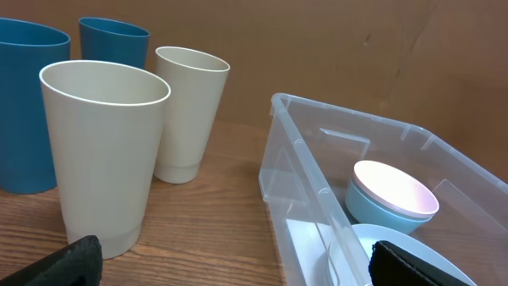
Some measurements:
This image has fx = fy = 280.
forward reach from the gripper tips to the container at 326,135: 333 millimeters
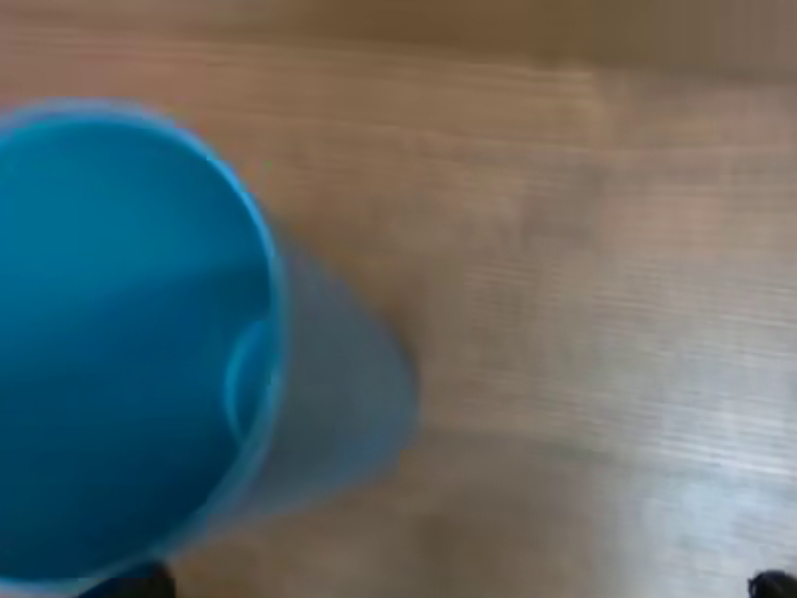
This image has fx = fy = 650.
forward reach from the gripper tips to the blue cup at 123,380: 109 millimeters
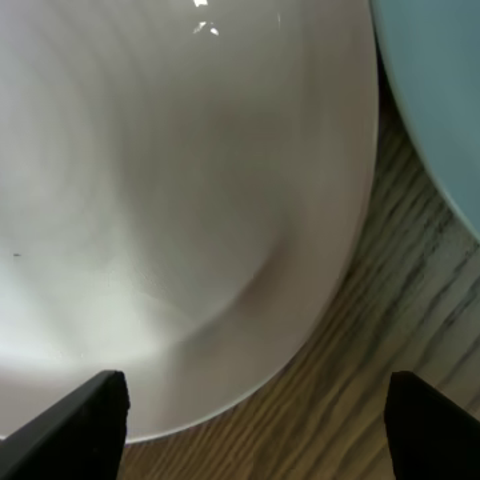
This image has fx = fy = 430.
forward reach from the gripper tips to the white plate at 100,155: 36 millimeters
